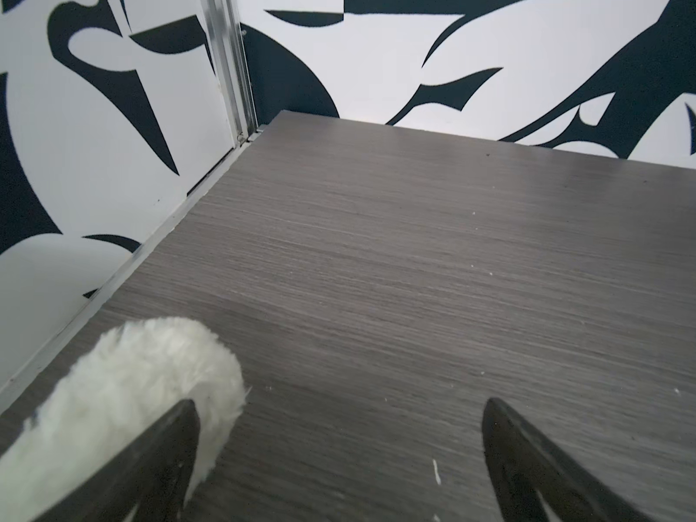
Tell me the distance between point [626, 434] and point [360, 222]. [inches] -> Approximately 9 in
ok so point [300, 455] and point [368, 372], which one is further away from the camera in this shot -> Point [368, 372]
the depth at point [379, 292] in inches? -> Approximately 9 in
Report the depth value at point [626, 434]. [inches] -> Approximately 7 in
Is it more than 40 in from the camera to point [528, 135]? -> Nope
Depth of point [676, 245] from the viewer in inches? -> Approximately 11 in
